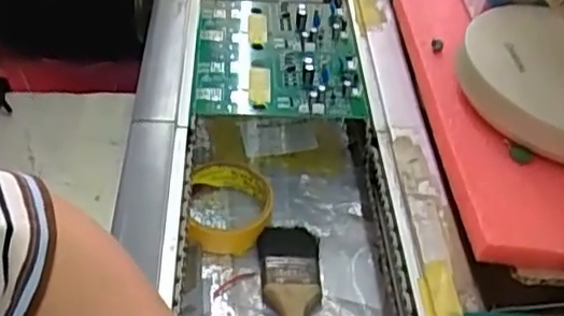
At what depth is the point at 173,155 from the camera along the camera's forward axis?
54.7 centimetres

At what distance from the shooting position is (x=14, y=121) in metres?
0.888

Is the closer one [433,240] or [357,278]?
[433,240]

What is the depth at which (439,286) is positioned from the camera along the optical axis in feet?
1.503

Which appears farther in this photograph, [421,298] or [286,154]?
[286,154]

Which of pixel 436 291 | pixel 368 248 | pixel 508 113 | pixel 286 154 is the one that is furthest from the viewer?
pixel 286 154

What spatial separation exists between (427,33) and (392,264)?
0.241 m

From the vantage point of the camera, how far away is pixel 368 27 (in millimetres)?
692

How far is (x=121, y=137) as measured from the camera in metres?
0.874

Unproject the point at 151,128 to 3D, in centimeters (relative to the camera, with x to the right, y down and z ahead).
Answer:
(-10.9, -2.5, 55.8)

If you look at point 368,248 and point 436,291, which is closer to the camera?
point 436,291

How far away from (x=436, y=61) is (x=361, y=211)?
152 millimetres

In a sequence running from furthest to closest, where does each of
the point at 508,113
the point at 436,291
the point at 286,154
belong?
the point at 286,154 > the point at 508,113 > the point at 436,291

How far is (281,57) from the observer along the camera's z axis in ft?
2.166

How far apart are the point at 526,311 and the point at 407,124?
19.3 centimetres

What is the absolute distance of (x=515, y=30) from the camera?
1.868 feet

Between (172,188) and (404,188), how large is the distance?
18.2 centimetres

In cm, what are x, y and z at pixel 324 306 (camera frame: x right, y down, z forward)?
(3.4, 12.0, 54.1)

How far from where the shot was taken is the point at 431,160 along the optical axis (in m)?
0.548

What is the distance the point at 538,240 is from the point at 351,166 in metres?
0.240

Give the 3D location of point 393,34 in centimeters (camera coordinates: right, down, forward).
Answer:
(10.9, -12.1, 66.2)

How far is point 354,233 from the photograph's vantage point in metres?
0.615

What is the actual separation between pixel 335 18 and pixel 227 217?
0.817ft
